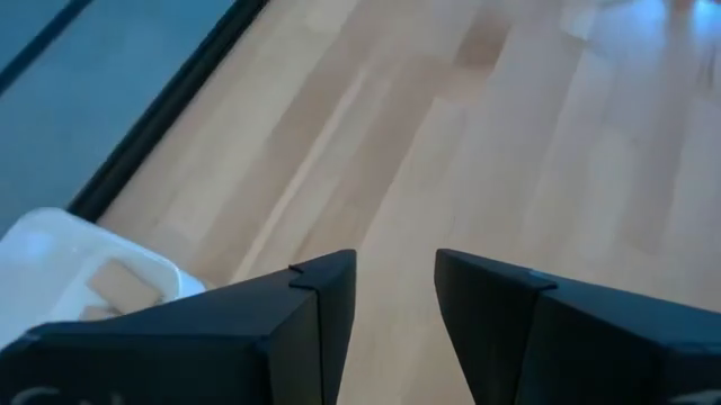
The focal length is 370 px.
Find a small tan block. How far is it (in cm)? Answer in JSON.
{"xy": [128, 294], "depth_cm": 30.7}
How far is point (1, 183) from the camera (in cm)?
116.3
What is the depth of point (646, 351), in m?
0.042
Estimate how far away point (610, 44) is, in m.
0.462
